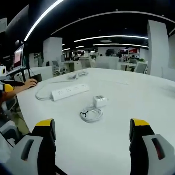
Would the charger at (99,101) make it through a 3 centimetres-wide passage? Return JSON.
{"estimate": false}

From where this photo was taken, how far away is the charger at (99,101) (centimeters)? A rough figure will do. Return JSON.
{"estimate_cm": 28}

